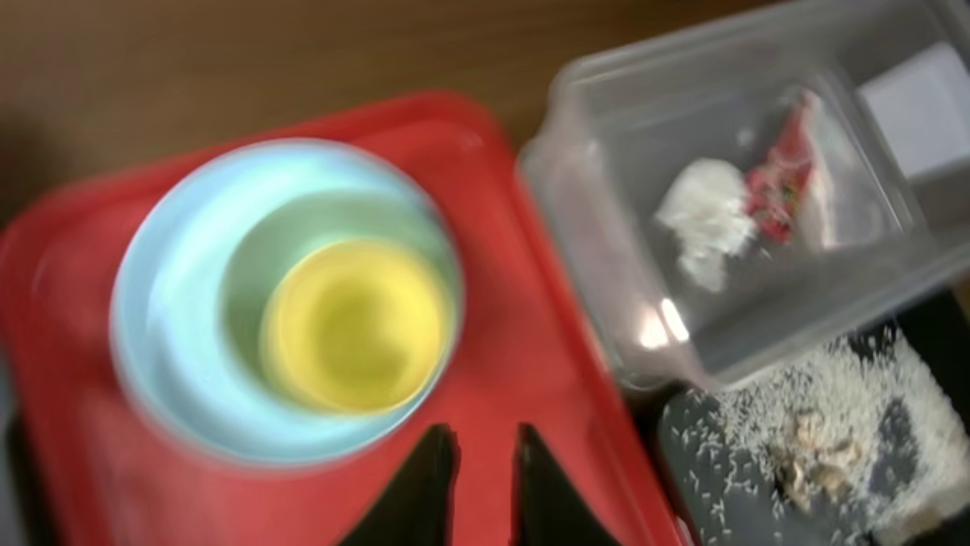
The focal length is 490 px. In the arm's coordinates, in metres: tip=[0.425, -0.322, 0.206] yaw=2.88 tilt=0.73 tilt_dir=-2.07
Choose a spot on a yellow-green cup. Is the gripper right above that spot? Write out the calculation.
Yellow-green cup: at (356, 325)
Going straight down, the gripper lands at: (413, 414)
Offset right in the image ≈ -0.031 m
Offset up in the image ≈ 0.040 m
Image right, in the arm's axes = (cos(yaw), sin(yaw)) = (cos(2.88), sin(2.88)) = (-0.966, 0.259)
Image up, in the arm's axes = (-sin(yaw), cos(yaw)) = (-0.259, -0.966)
Move = offset right × image right + offset up × image up = -0.031 × (-0.966, 0.259) + 0.040 × (-0.259, -0.966) = (0.020, -0.047) m
New position = tip + move = (0.425, -0.322) + (0.020, -0.047) = (0.445, -0.369) m
Distance to move = √(0.020² + (-0.047)²) = 0.051 m
Lined up (within 0.02 m)? 0.051 ≥ 0.02, so no
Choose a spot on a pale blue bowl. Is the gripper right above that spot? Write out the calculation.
Pale blue bowl: at (168, 334)
Going straight down, the gripper lands at: (413, 414)
Offset right in the image ≈ -0.137 m
Offset up in the image ≈ 0.043 m
Image right, in the arm's axes = (cos(yaw), sin(yaw)) = (cos(2.88), sin(2.88)) = (-0.966, 0.259)
Image up, in the arm's axes = (-sin(yaw), cos(yaw)) = (-0.259, -0.966)
Move = offset right × image right + offset up × image up = -0.137 × (-0.966, 0.259) + 0.043 × (-0.259, -0.966) = (0.121, -0.077) m
New position = tip + move = (0.425, -0.322) + (0.121, -0.077) = (0.546, -0.399) m
Distance to move = √(0.121² + (-0.077)²) = 0.143 m
Lined up (within 0.02 m)? 0.143 ≥ 0.02, so no
